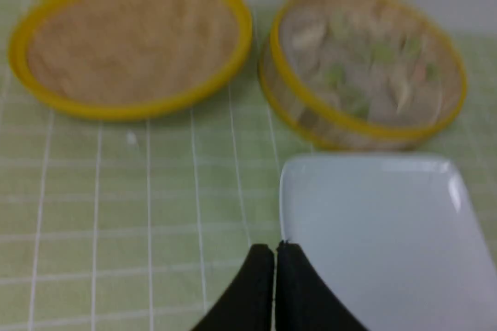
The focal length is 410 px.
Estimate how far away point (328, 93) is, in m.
0.50
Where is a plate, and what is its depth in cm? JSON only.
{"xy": [385, 238], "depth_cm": 45.8}
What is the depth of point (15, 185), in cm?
38.7
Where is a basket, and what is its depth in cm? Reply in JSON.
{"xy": [361, 131], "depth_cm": 45.4}
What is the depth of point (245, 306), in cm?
8.2
